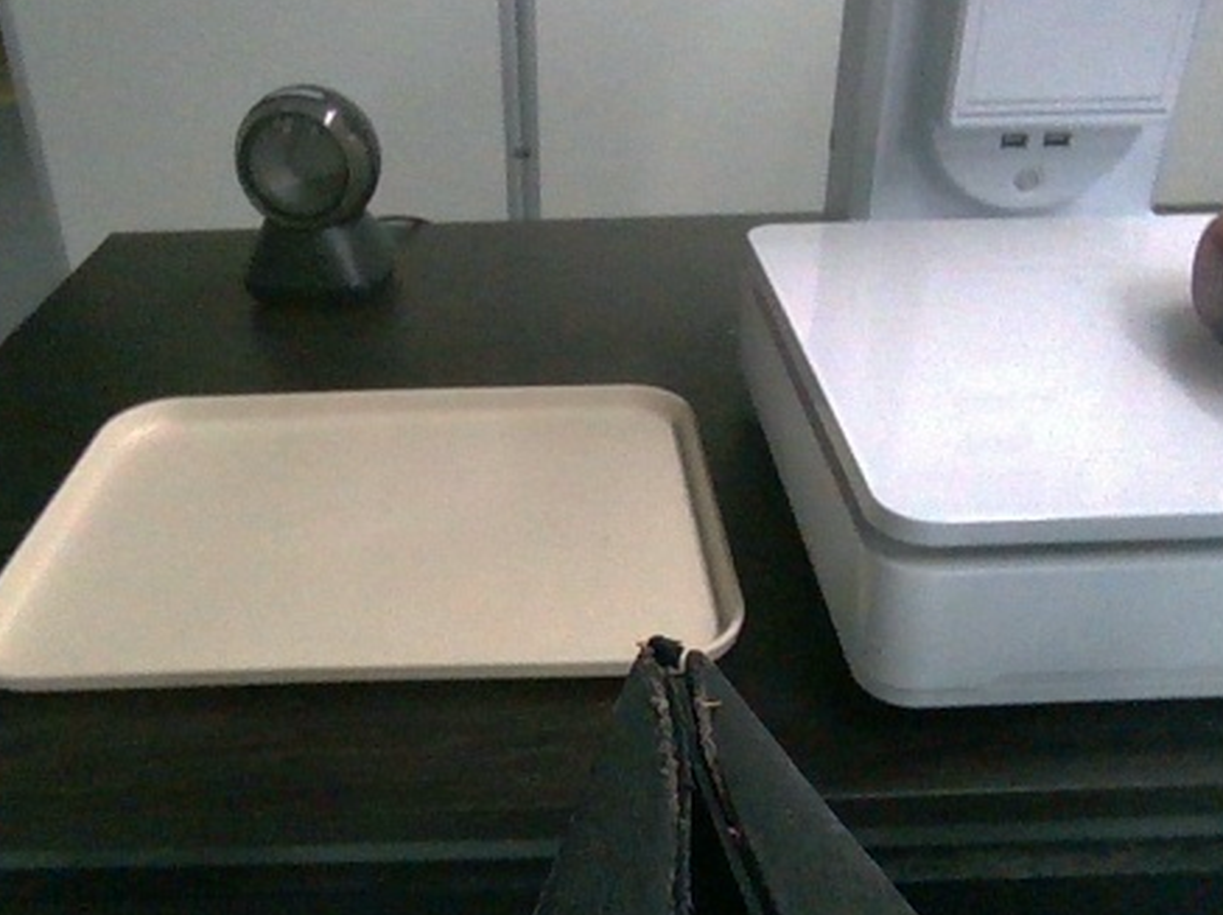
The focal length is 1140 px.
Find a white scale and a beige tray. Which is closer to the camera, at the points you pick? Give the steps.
White scale: at (1176, 577), depth ≈ 35.7 cm
Beige tray: at (423, 530), depth ≈ 50.8 cm
Comparison: 35.7 < 50.8
Answer: white scale
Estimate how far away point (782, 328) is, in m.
0.494
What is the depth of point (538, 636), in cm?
44.0
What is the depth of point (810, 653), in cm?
42.5
